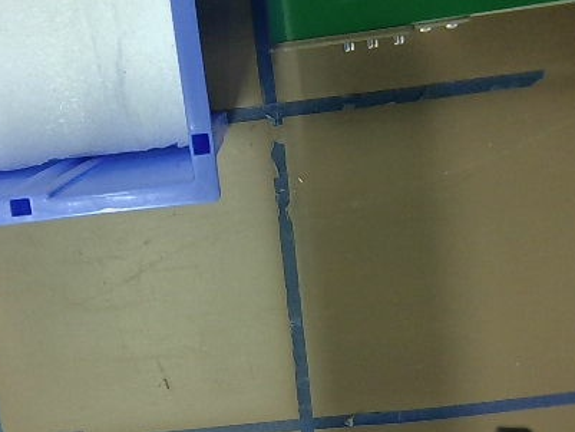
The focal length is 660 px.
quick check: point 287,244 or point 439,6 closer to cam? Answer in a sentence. Of point 287,244 and point 439,6, the lower depth value goes to point 439,6.
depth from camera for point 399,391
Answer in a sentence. Along the camera's viewing axis, point 399,391 is 50.8 centimeters out.
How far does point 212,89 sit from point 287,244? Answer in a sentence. The actual distance between point 287,244 and point 212,89 is close to 12.2 centimeters.
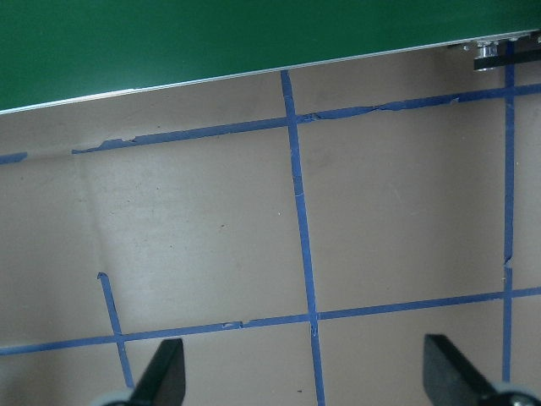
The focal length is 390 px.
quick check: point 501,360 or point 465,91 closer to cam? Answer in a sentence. Of point 501,360 and point 465,91, the lower depth value goes to point 465,91.
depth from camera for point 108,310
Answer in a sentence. Along the camera's viewing axis, point 108,310 is 48.7 centimeters out.
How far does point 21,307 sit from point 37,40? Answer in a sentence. The actual distance between point 37,40 and point 21,307 is close to 32.7 centimeters.
